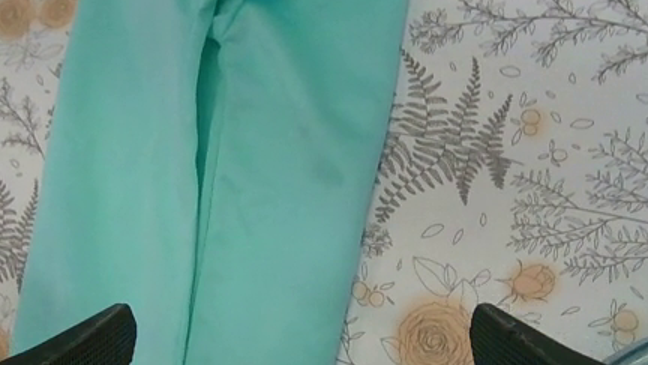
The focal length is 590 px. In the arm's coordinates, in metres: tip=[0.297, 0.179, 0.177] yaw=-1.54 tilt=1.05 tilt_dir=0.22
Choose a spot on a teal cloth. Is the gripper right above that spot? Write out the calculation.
Teal cloth: at (224, 104)
Spot straight below the gripper: (407, 324)
Gap right in the picture ~ -0.103 m
Gap up in the picture ~ 0.128 m
Picture right, in the arm's axes = (cos(yaw), sin(yaw)) = (cos(-1.54), sin(-1.54)) = (0.031, -1.000)
Picture up, in the arm's axes = (-sin(yaw), cos(yaw)) = (1.000, 0.031)
Move = gap right * picture right + gap up * picture up = -0.103 * (0.031, -1.000) + 0.128 * (1.000, 0.031) = (0.125, 0.107) m
Goal = tip + move = (0.297, 0.179) + (0.125, 0.107) = (0.422, 0.286) m
Distance to move = sqrt(0.125**2 + 0.107**2) = 0.165 m
Lined up (within 0.02 m)? 0.165 >= 0.02, so no
